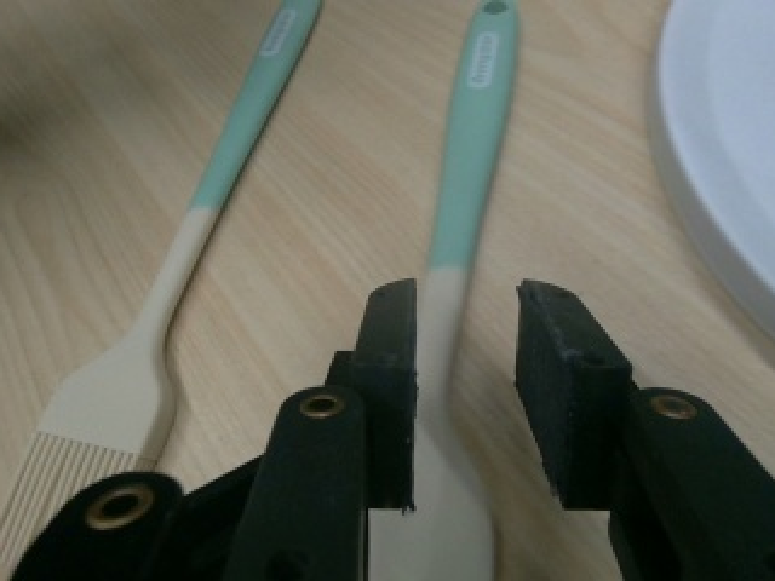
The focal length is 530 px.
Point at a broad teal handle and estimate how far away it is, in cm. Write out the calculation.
Position in the image: (483, 90)
Edges: (447, 129), (500, 139)
Span in the image = √((500 - 447)² + (139 - 129)²) = 54 px
True span ≈ 1.5 cm
Distance from the camera = focal length × true span / span in the image = 530 × 1.5 / 54 = 14.7 cm
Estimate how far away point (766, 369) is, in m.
0.115
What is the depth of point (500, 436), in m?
0.118
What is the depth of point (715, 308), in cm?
12.3
